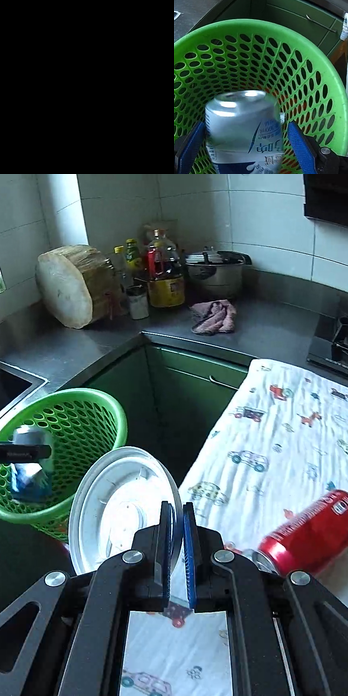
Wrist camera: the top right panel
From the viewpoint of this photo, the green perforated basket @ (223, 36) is 196 mm away.
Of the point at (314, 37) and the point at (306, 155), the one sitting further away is the point at (314, 37).
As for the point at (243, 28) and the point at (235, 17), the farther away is the point at (235, 17).
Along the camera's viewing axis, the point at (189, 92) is 218 mm out.
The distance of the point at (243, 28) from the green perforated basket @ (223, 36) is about 34 mm.
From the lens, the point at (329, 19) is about 406 mm away.
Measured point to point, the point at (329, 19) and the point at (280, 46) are 338 mm apart.
